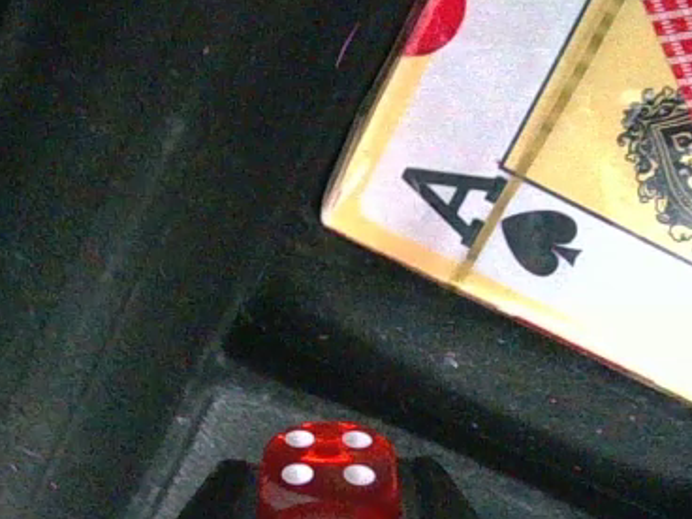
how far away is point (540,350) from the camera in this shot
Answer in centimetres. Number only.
13.4
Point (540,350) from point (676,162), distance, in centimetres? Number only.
4.2
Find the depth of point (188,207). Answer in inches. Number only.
4.8
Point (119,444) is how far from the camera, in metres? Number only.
0.132
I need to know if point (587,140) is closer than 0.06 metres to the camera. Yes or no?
No
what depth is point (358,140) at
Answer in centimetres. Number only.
10.7
